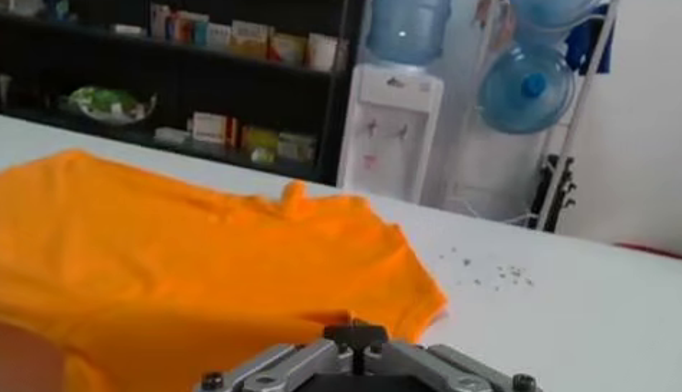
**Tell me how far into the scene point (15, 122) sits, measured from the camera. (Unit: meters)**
about 0.78 meters

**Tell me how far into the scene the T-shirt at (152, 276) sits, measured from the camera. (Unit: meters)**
about 0.42 meters

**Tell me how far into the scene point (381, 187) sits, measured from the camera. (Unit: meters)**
about 1.67 meters

